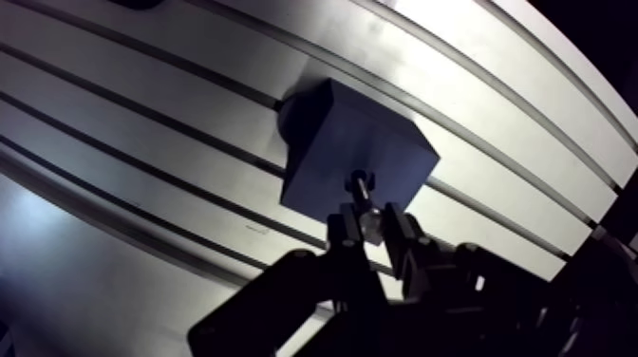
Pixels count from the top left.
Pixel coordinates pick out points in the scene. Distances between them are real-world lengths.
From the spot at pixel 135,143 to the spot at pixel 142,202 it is 2.3 inches.
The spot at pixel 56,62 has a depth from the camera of 10.0 inches.
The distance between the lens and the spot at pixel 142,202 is 12.4 inches.
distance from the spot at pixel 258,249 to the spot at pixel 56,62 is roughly 10.1 inches
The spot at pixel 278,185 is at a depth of 11.9 inches.
